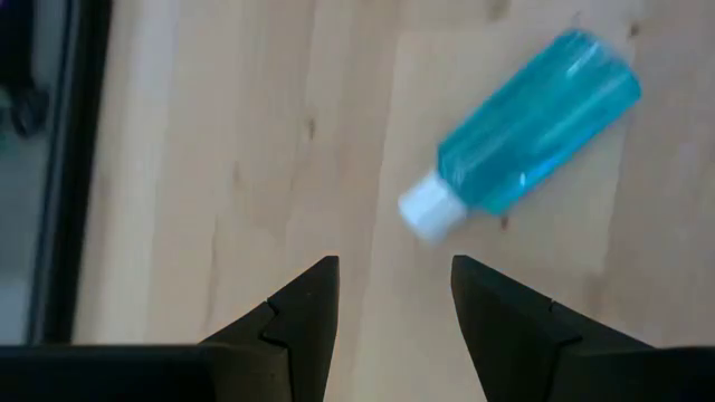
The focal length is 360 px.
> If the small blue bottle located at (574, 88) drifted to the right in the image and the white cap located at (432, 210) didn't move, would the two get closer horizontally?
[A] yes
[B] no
[B] no
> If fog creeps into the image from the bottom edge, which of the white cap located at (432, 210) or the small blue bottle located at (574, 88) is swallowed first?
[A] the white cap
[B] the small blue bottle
[A] the white cap
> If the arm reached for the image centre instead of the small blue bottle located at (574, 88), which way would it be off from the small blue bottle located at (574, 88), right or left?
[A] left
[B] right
[A] left
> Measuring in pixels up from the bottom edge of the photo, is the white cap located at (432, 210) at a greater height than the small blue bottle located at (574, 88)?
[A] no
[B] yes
[A] no
